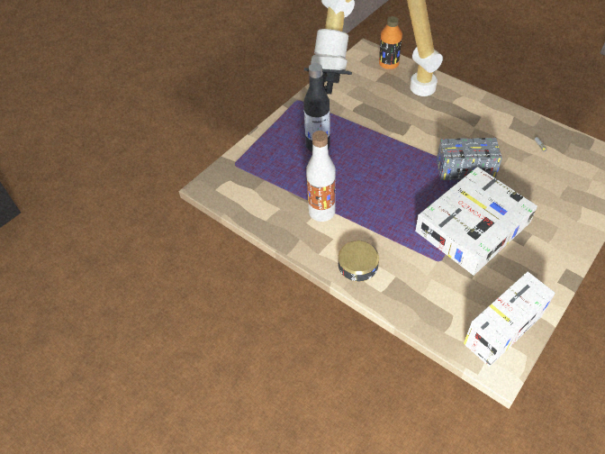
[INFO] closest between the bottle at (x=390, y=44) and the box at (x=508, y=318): The box
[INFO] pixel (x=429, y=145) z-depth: 1.43 meters
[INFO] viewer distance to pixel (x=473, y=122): 1.47 meters
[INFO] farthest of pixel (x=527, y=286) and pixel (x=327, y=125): Pixel (x=327, y=125)
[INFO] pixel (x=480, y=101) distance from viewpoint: 1.52 meters
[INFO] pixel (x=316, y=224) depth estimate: 1.29 meters
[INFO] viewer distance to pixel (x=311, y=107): 1.32 meters
